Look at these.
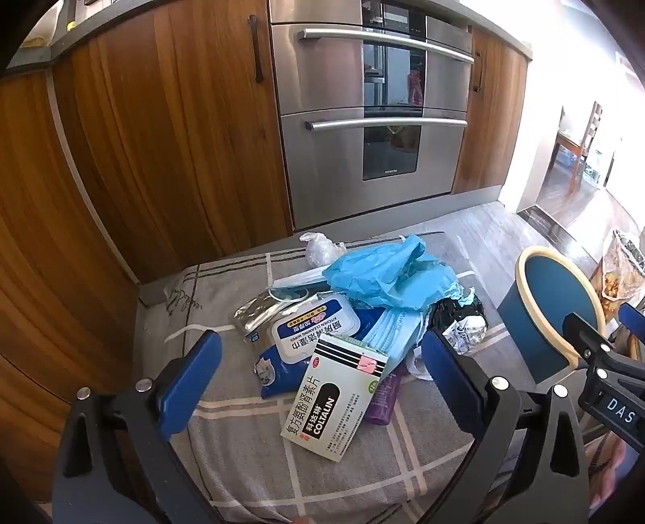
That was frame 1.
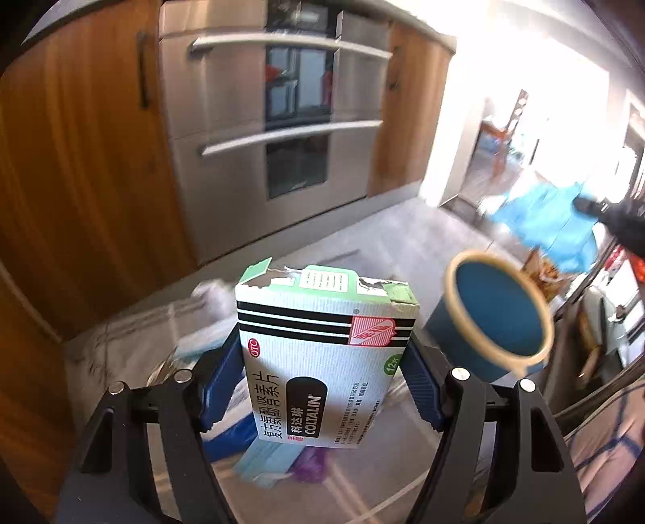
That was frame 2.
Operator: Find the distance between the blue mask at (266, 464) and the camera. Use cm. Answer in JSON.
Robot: {"value_cm": 18.5}
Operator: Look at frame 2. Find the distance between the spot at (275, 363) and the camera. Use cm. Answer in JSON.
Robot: {"value_cm": 9.7}
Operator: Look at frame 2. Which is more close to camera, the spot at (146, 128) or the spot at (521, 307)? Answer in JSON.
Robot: {"value": "spot at (146, 128)"}
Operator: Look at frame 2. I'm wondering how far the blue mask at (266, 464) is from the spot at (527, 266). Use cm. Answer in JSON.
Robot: {"value_cm": 101.3}
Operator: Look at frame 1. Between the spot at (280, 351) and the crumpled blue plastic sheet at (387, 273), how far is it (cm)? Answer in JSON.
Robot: {"value_cm": 14.5}
